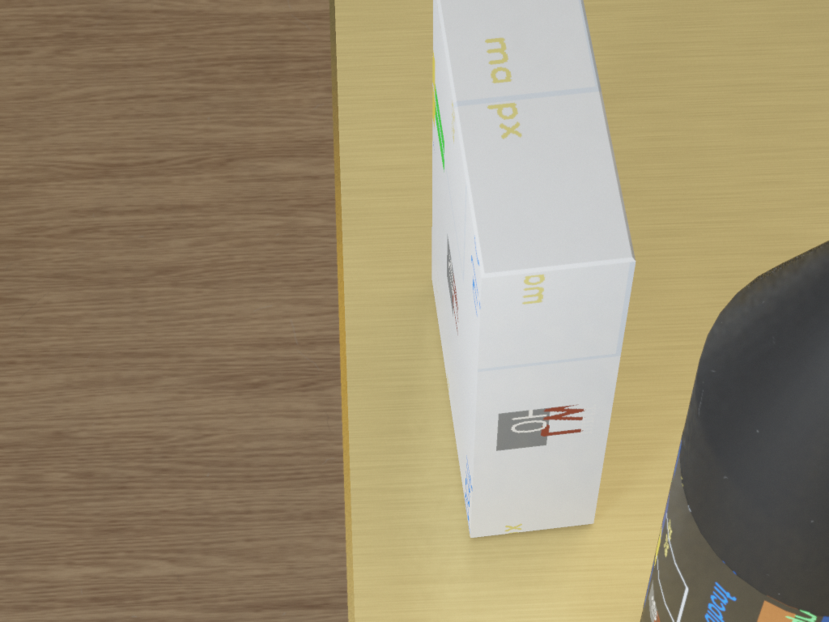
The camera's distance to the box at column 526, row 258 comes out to fifty-four centimetres.
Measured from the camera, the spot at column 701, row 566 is fifty-three centimetres away.
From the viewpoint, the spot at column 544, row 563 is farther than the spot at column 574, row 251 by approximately thirteen centimetres.
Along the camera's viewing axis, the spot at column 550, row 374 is fifty-nine centimetres out.
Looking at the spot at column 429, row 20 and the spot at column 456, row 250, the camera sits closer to the spot at column 456, row 250.
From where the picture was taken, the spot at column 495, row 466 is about sixty-three centimetres away.
